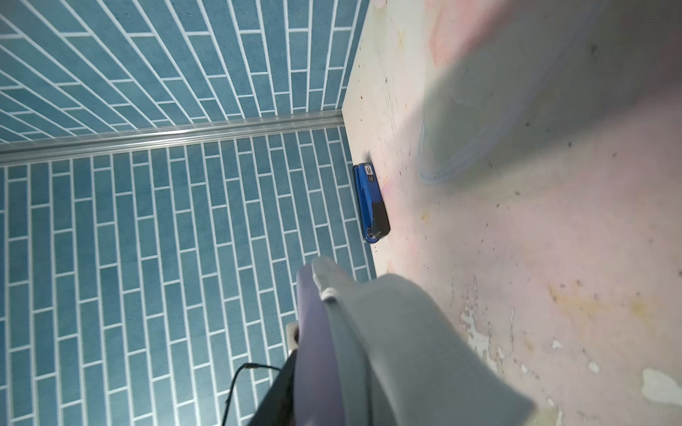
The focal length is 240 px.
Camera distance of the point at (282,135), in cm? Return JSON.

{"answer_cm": 66.2}

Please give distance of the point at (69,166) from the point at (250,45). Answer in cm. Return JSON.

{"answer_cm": 52.8}

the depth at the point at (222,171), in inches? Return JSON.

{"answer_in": 24.5}

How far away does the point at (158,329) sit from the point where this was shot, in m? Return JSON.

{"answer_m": 0.542}

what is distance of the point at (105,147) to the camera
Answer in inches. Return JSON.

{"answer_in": 22.7}

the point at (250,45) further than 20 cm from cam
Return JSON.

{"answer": true}

